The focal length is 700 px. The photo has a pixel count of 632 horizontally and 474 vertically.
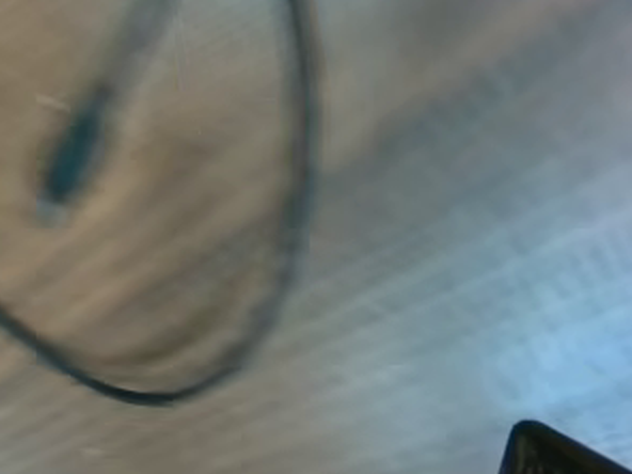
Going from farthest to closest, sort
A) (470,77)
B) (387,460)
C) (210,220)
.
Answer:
(387,460) → (210,220) → (470,77)

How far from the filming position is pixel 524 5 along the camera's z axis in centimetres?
17.2

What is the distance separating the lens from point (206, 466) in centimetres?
23.3

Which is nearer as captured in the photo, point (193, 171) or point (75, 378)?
point (193, 171)

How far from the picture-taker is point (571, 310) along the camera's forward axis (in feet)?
0.654

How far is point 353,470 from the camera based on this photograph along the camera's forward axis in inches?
8.92

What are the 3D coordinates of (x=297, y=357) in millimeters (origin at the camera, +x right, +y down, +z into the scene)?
(-6, 36, 213)

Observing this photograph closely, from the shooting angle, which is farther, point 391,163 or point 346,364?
point 346,364

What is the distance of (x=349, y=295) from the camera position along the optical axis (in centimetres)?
20.4

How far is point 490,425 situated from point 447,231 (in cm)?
6.1

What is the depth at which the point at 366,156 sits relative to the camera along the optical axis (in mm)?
188

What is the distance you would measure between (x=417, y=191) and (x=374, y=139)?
1.8 cm

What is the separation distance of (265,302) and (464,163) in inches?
2.66

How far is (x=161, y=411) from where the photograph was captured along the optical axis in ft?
0.744

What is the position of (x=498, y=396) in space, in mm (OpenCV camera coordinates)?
(49, 44, 211)

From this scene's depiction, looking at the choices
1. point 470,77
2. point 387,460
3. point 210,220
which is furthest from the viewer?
point 387,460

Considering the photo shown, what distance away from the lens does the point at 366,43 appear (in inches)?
6.99

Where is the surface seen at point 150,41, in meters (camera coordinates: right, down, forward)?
(-0.045, -0.053, 0.181)

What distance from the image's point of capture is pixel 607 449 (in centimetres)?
21.4

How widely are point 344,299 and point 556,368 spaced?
5.8 centimetres

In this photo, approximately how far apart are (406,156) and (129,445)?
135 mm

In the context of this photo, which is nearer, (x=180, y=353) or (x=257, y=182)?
(x=257, y=182)

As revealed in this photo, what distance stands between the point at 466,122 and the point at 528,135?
0.048 feet
